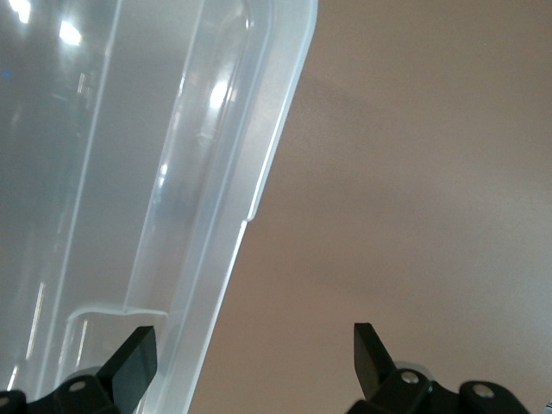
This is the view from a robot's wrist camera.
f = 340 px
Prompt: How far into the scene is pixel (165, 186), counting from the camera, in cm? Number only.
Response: 29.2

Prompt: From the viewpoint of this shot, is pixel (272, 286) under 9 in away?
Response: Nope.

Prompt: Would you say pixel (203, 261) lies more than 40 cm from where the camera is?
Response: Nope.

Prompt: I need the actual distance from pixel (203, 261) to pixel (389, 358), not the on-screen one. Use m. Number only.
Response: 0.206

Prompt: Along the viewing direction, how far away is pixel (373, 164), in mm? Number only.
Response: 344

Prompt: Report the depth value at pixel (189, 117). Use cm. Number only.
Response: 28.1

